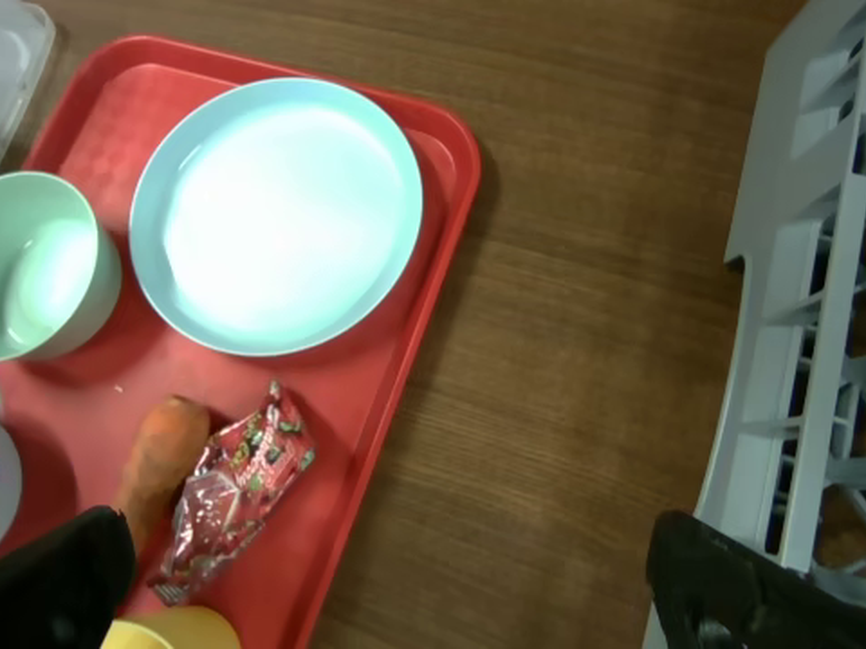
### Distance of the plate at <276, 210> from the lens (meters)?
0.377 meters

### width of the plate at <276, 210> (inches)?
7.3 inches

